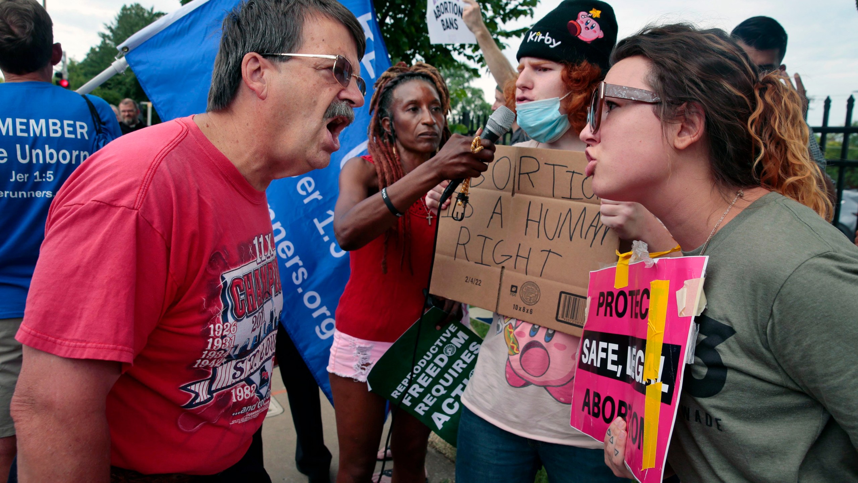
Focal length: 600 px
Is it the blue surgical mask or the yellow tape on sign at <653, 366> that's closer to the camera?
The yellow tape on sign
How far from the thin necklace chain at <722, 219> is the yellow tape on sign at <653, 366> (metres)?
About 0.223 m
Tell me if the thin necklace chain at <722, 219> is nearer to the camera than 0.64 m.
No
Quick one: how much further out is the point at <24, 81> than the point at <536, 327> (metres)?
About 0.375 m
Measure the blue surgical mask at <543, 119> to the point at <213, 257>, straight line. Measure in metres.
About 0.660 m
